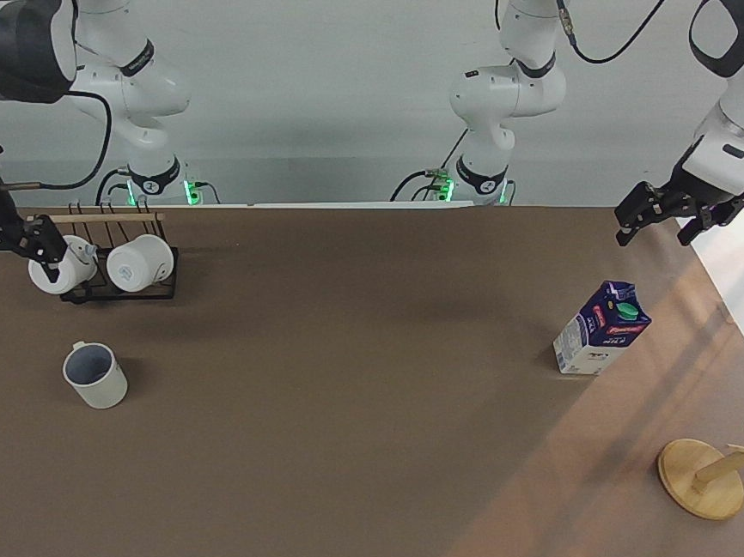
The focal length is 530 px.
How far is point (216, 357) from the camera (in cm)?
100.5
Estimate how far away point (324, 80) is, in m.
1.65
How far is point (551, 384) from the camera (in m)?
0.98
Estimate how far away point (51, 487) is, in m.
0.86
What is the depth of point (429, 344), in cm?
103.5
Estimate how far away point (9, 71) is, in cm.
52.4
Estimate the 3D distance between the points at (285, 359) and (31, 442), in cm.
46.0
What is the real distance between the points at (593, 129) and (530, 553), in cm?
157.7
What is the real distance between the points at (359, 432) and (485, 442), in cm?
22.0
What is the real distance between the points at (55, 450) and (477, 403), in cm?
74.2
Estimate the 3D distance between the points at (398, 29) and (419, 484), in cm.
129.3
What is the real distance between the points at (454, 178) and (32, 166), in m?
1.46
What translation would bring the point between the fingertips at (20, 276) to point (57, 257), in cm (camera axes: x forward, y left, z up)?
-4.5, -7.3, 2.1
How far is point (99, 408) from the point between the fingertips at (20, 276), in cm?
30.8
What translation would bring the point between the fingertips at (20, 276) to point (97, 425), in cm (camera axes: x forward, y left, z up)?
20.8, -1.6, -24.7
